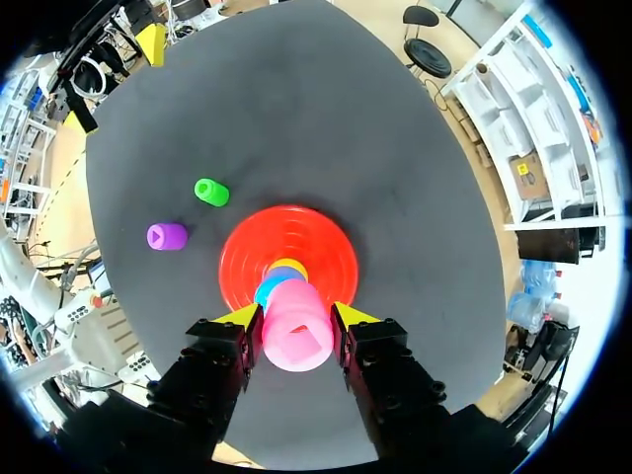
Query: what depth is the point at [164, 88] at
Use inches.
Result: 10.3 inches.
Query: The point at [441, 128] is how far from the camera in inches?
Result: 10.5 inches.
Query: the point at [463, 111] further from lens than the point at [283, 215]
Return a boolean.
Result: True
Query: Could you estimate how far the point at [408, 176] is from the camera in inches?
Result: 10.4 inches.
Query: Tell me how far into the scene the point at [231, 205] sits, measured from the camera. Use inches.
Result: 10.2 inches.
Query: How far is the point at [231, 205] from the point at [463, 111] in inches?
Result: 60.3 inches.
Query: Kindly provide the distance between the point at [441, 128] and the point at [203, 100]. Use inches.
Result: 15.7 inches.
